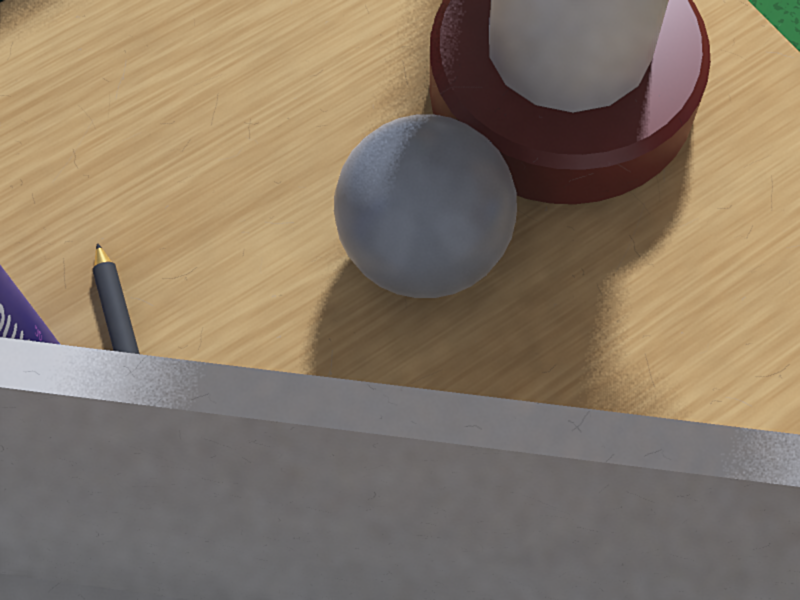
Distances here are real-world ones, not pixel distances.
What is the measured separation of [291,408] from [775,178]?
1.056 ft

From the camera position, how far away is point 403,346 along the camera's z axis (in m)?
0.456

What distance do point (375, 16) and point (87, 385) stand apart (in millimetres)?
333

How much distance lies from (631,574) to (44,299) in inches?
10.72

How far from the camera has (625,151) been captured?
0.449 metres

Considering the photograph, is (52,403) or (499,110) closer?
(52,403)

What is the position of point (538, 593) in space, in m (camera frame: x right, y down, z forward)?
(0.037, 0.078, 0.322)

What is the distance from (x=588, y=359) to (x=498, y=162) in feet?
0.273

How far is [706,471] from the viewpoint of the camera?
0.208 meters

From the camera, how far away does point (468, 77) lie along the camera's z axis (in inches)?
18.19

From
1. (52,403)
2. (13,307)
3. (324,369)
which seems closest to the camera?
(52,403)

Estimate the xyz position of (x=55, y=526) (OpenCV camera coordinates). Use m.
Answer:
(-0.094, 0.062, 0.330)

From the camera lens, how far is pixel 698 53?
0.464 m

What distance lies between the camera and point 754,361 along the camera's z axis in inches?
17.69

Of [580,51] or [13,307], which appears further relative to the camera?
[580,51]

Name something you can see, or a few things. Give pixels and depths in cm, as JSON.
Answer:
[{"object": "ball", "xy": [425, 206], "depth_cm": 40.8}]

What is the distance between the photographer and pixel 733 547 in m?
0.250

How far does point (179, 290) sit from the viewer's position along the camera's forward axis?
0.468m
